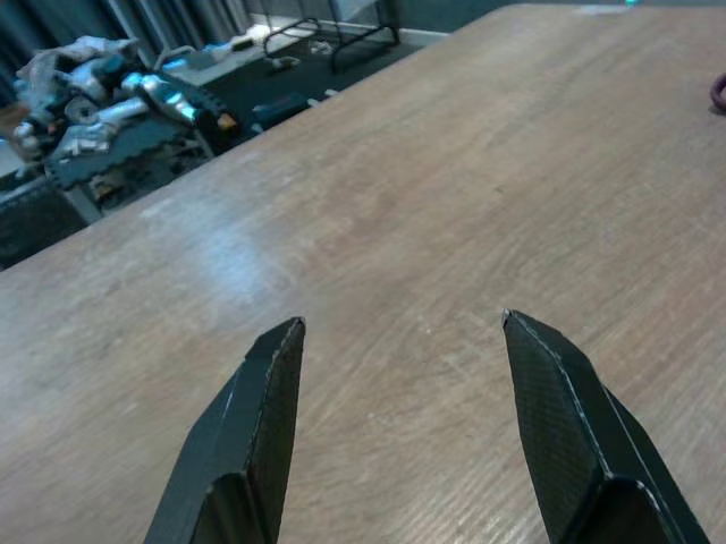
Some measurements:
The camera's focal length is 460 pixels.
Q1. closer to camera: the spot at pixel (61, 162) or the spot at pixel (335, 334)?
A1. spot at pixel (335, 334)

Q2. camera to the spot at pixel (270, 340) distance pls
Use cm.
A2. 9.4

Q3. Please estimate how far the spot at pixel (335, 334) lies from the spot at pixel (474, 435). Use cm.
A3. 9.2

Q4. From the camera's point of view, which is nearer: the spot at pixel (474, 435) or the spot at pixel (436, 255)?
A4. spot at pixel (474, 435)

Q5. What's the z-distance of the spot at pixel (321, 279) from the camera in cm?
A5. 28.5

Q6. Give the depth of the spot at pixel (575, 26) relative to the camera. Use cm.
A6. 47.4

